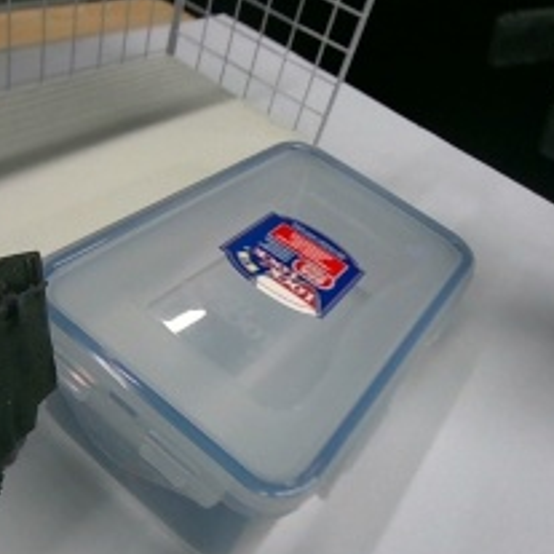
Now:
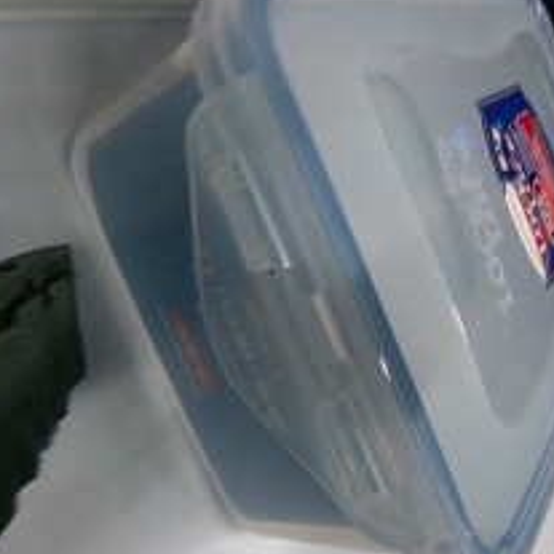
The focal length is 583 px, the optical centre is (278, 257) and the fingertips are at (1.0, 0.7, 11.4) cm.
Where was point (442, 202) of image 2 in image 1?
[207, 325]
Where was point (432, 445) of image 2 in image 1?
[200, 437]
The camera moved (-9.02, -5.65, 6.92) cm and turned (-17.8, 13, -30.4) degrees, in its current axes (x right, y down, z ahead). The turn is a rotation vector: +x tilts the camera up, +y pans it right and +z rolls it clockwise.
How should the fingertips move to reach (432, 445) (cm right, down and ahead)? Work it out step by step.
In image 1: (200, 437)
Lens distortion: small
With the camera's turn undone = (200, 437) rotated by (17.8, -13, 30.4) degrees = (31, 162)
Parallax in x = 31 - 432 = -401 px
Pixels from centre = 31 - 278 = -247 px
Depth = (focal length × move right - pixels from centre × move ahead) / parallax = (583 × (-9.02) - (-247) × 6.92) / (-401) = (-5258.66 - (-1709.24)) / (-401) = -3549.42 / (-401) = 8.9 cm
Right of the camera = (x - centre x) × depth / focal length = (432 - 278) × 8.9 / 583 = 2.4 cm
Down from the camera = (y - centre y) × depth / focal length = (445 - 257) × 8.9 / 583 = 2.9 cm
Offset = (right, down, depth) - fingertips = (2.4, 2.9, 8.9) - (1.0, 0.7, 11.4) = (1.4, 2.2, -2.5) cm
Would the fingertips close on that exact spot? maybe
